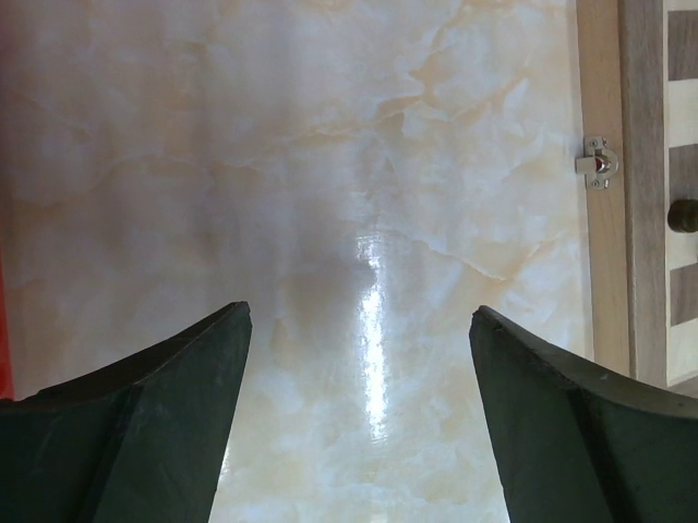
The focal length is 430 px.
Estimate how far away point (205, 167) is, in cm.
16.1
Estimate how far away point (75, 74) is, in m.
0.14
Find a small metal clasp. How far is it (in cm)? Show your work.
Location: (600, 163)
Opposite edges: (597, 136), (597, 189)
Apparent size = 189 - 136 = 53 px
Real size ≈ 2.6 cm
Distance from the camera = focal length * real size / apparent size = 430 * 2.6 / 53 = 21.1 cm
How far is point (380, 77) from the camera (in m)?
0.18
